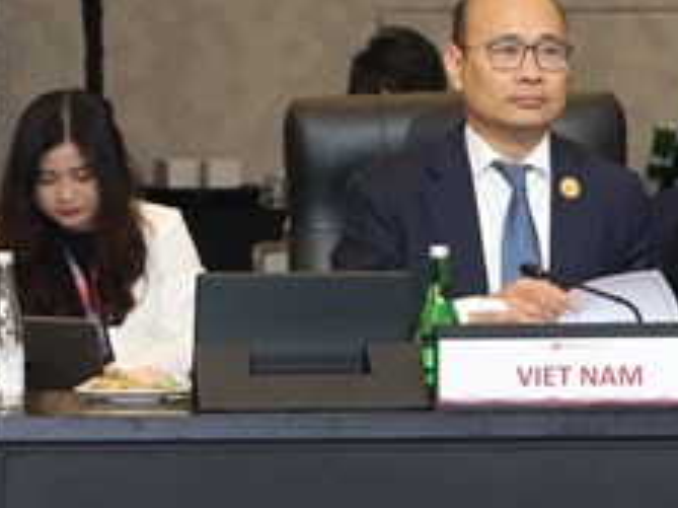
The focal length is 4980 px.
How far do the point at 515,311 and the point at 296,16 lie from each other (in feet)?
22.8

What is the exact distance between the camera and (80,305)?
27.0 ft

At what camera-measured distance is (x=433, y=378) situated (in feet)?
19.9

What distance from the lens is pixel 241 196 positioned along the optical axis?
39.9 ft

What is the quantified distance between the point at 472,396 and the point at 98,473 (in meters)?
0.45

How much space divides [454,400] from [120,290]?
97.1 inches

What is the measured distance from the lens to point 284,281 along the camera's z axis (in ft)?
19.2

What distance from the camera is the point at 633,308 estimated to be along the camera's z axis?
6.17m

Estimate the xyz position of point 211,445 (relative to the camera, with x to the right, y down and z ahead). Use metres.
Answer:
(-0.14, 0.22, 5.66)

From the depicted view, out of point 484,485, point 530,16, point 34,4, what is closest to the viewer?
point 484,485

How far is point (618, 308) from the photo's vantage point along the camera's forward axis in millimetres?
6204

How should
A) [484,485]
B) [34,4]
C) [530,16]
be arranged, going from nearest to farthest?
[484,485], [530,16], [34,4]

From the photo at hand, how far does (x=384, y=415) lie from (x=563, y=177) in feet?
6.01

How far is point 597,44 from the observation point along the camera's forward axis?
13597 millimetres

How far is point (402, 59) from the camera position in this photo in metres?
9.61

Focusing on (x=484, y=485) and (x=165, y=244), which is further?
(x=165, y=244)

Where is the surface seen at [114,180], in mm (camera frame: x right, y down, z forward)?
(-372, -121, 8267)

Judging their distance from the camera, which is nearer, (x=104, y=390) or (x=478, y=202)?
(x=104, y=390)

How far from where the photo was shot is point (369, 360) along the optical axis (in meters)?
5.81

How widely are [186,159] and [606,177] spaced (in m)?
5.71

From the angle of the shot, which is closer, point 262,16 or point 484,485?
point 484,485

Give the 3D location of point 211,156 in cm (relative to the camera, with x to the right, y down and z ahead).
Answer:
(-34, -26, 1341)

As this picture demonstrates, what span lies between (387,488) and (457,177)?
5.81 ft
